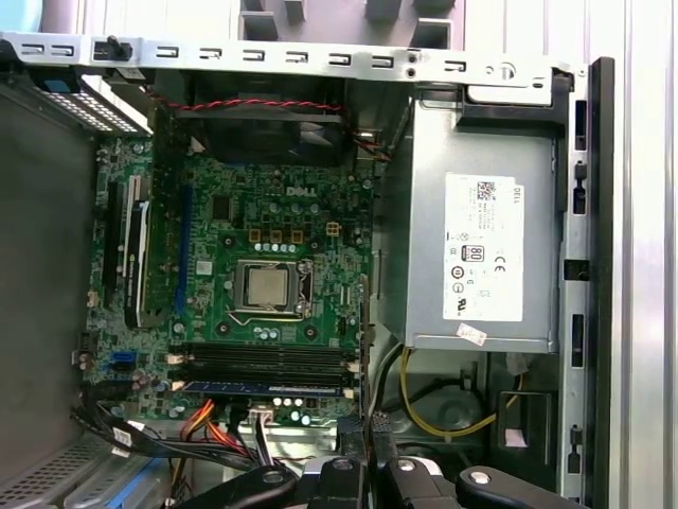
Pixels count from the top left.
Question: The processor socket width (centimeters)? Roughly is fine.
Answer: 5

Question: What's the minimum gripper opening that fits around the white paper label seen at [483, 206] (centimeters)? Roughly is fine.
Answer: 4

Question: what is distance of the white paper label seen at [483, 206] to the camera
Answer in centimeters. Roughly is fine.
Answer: 23

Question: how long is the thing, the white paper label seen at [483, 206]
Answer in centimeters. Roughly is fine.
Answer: 8

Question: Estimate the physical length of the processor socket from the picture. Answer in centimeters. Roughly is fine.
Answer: 7

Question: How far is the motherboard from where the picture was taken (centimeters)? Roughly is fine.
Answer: 36

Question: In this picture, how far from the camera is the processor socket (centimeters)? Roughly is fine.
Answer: 36

